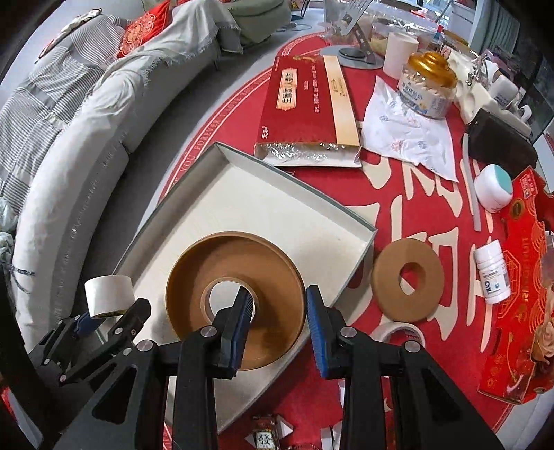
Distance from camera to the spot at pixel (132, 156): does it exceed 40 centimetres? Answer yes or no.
Yes.
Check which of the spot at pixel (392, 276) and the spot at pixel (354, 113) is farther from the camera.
The spot at pixel (354, 113).
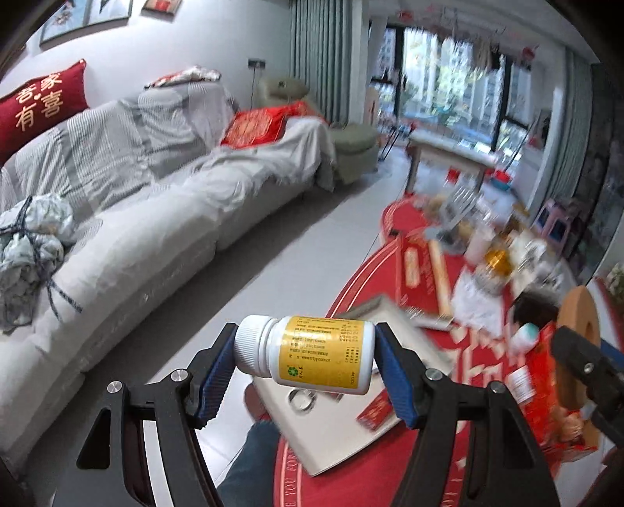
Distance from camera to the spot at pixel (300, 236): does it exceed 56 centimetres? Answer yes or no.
Yes.
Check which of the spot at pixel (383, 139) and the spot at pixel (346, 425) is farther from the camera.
The spot at pixel (383, 139).
